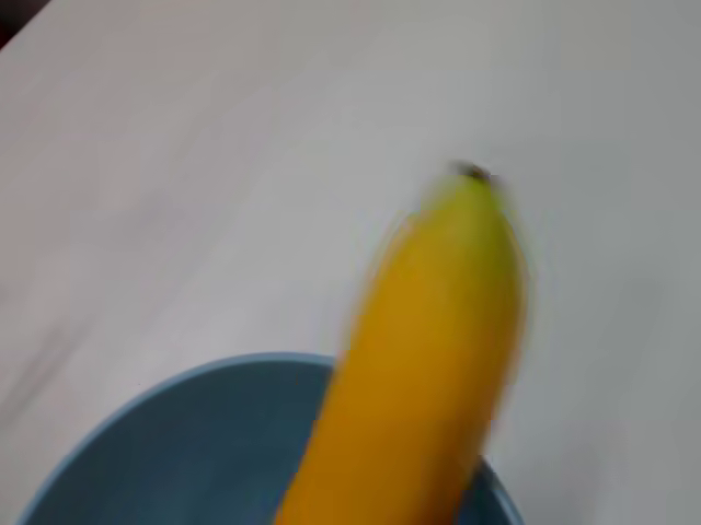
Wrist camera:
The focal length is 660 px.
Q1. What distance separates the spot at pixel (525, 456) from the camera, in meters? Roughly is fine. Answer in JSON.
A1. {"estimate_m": 0.27}

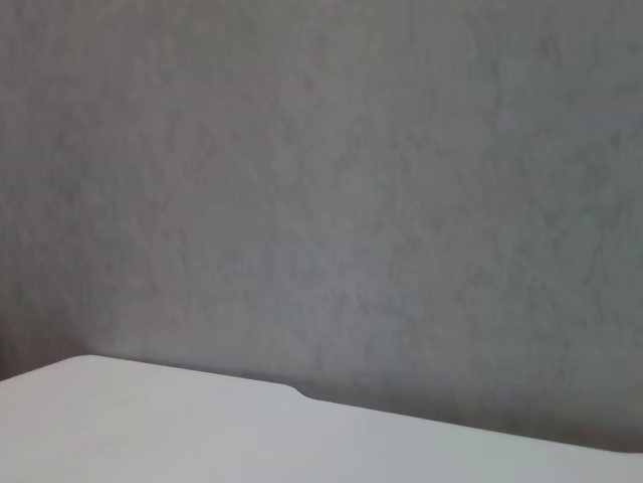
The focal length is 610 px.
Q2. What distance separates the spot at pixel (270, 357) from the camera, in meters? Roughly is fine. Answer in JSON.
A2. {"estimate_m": 0.75}

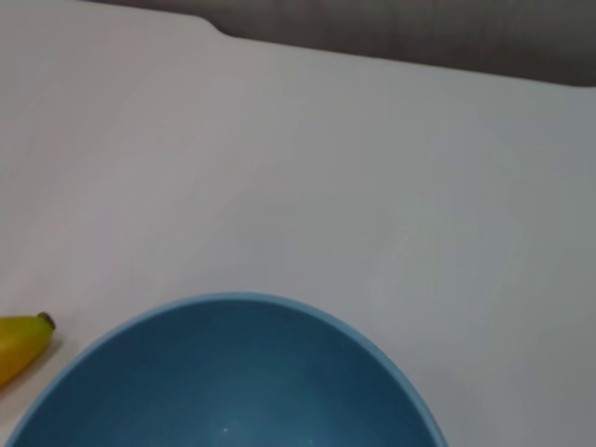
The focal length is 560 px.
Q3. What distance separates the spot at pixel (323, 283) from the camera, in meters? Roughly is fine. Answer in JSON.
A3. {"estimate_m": 0.34}

